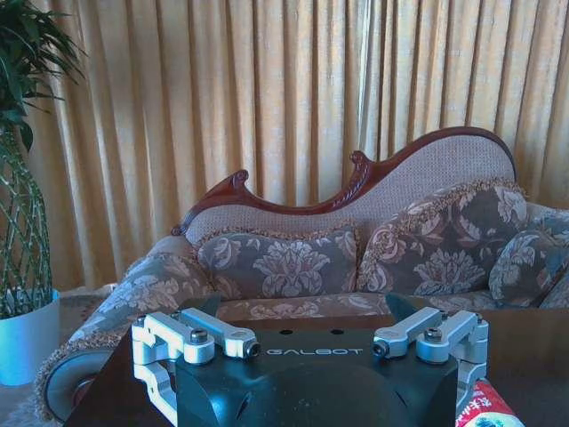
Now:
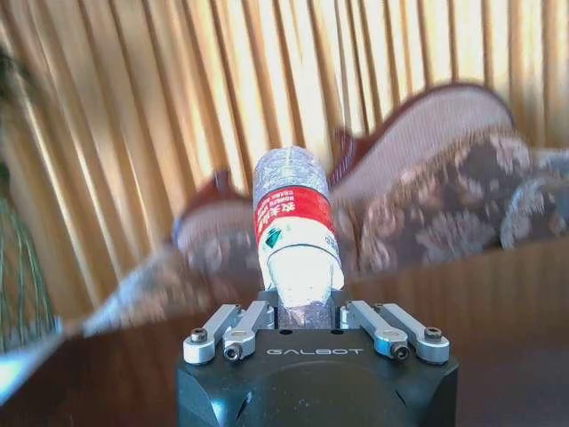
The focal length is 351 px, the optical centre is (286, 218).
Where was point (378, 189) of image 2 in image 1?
[384, 214]
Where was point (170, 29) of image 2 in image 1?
[208, 26]
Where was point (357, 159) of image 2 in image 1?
[369, 183]
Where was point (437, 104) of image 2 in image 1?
[450, 144]
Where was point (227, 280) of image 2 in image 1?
[232, 281]
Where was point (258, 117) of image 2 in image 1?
[278, 125]
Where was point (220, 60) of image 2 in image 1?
[251, 63]
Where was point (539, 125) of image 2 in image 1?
[535, 178]
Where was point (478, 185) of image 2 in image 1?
[477, 228]
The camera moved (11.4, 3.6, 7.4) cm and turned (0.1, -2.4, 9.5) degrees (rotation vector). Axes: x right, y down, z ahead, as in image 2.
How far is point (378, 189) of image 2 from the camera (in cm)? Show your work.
Match in image 1: (384, 214)
Lens distortion: small
With the camera's turn undone = (384, 214) rotated by (-0.1, 2.4, -9.5) degrees = (398, 197)
Parallax in x = 398 - 378 = 20 px
Pixels from centre = 398 - 286 = 112 px
Depth = (focal length * move right - pixels from centre * move ahead) / parallax = (351 * 11.4 - 112 * 7.4) / 20 = (4001.4 - 828.8) / 20 = 3172.6 / 20 = 158.6 cm
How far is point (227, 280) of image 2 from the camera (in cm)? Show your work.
Match in image 1: (232, 281)
Lens distortion: small
With the camera's turn undone = (232, 281) rotated by (-0.1, 2.4, -9.5) degrees = (258, 288)
Parallax in x = 258 - 227 = 31 px
Pixels from centre = 258 - 286 = -28 px
Depth = (focal length * move right - pixels from centre * move ahead) / parallax = (351 * 11.4 - (-28) * 7.4) / 31 = (4001.4 - (-207.2)) / 31 = 4208.6 / 31 = 135.8 cm
